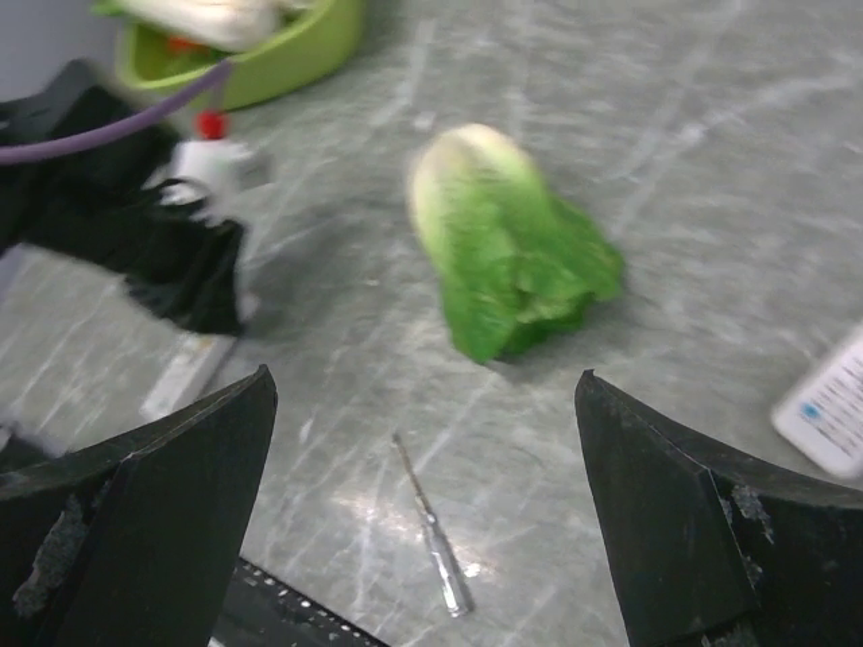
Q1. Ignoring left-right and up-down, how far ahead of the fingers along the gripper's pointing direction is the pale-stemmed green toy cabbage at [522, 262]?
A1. 15.1 cm.

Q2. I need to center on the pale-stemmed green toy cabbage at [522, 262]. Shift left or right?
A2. Right.

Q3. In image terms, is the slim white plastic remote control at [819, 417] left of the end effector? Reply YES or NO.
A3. NO.

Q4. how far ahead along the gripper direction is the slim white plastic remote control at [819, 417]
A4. 7.3 cm.

